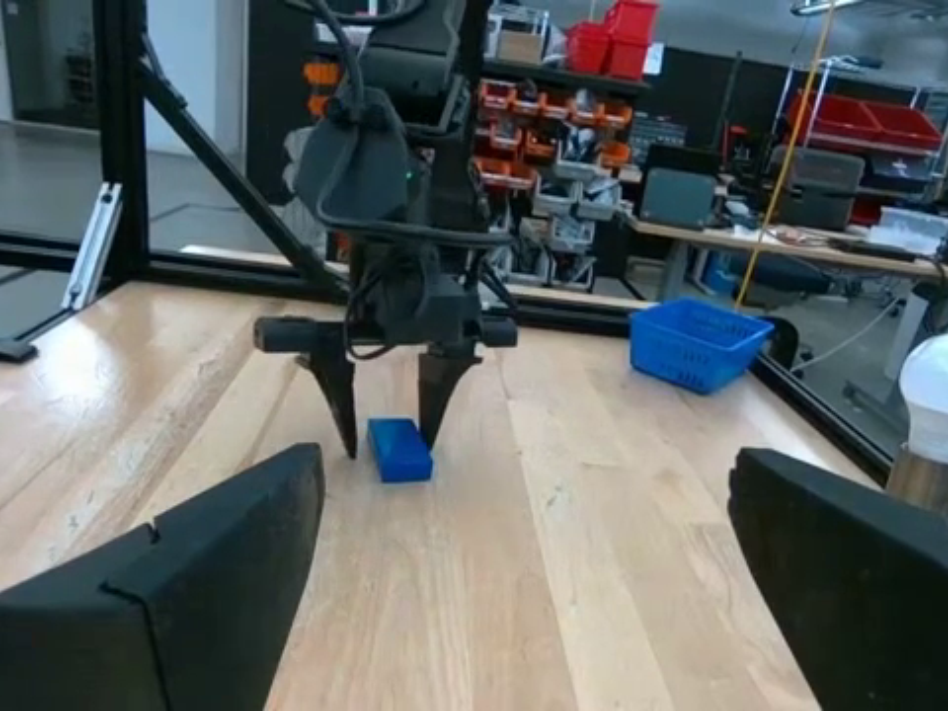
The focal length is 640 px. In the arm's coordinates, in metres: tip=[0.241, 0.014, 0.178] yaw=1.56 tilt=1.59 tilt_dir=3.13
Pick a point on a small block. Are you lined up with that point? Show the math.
Small block: pixel (403, 457)
Going straight down, the gripper lands: below the image
Error right in the image: about -0.031 m
Error up in the image: about 0.292 m
Image right, in the arm's axes = (cos(yaw), sin(yaw)) = (cos(1.56), sin(1.56)) = (0.011, 1.000)
Image up, in the arm's axes = (-sin(yaw), cos(yaw)) = (-1.000, 0.011)
Move = error right * image right + error up * image up = -0.031 * (0.011, 1.000) + 0.292 * (-1.000, 0.011) = (-0.292, -0.028) m
Goal = tip + move = (0.241, 0.014) + (-0.292, -0.028) = (-0.051, -0.014) m
Distance to move = sqrt((-0.292)^2 + (-0.028)^2) = 0.293 m
Lined up (within 0.02 m)? 0.293 >= 0.02, so no
